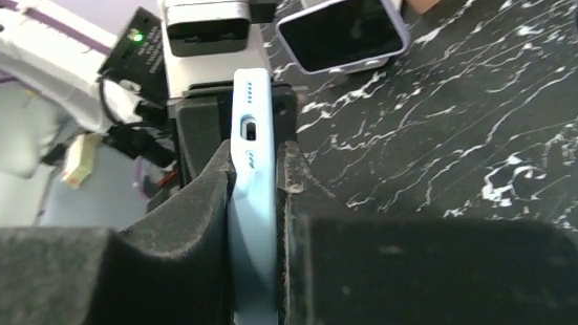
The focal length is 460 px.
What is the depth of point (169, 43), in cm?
23.3
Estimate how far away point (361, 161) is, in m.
0.449
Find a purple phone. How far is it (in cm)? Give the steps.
Location: (345, 34)
Edge pixels: (330, 0), (357, 70)
Size in the image = sqrt((357 - 330)^2 + (70 - 0)^2) = 75 px
Real size ≈ 8.4 cm
Distance from the camera = focal length * real size / size in the image = 460 * 8.4 / 75 = 51.5 cm
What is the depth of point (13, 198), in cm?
188.6
